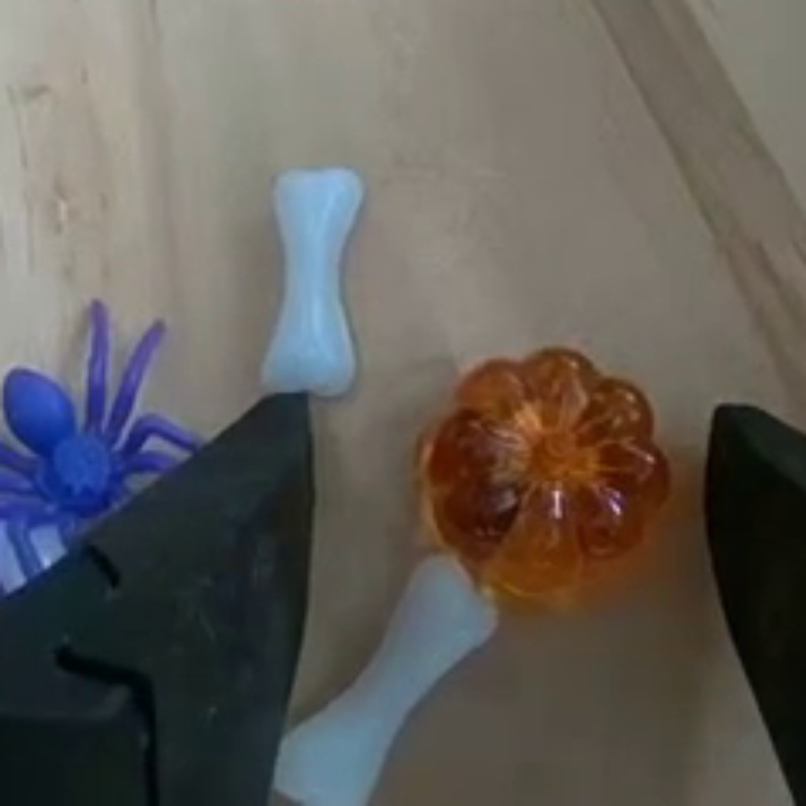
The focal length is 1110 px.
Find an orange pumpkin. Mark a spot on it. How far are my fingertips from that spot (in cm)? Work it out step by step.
Where the fingertips would meet: pixel (533, 468), depth: about 10.9 cm
Orange pumpkin: pixel (546, 469), depth: about 10.4 cm
Forward = object depth - fingertip depth = 10.4 - 10.9 = -0.5 cm
Right of the fingertips: about 0.1 cm
Down from the fingertips: about -0.1 cm
Total distance = sqrt(forward^2 + right^2 + down^2) = sqrt((-0.5)^2 + 0.1^2 + (-0.1)^2) = 0.5 cm
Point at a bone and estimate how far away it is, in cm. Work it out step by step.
Location: (336, 750)
Edge pixels: (302, 805), (466, 577)
Apparent size = sqrt((466 - 302)^2 + (805 - 577)^2) = 281 px
Actual size: about 2.5 cm
Depth = focal length * actual size / apparent size = 1110 * 2.5 / 281 = 9.9 cm
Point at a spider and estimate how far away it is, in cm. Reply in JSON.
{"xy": [55, 485], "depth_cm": 10.5}
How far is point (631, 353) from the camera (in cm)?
11.7
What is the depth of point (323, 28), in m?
0.13
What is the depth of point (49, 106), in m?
0.12
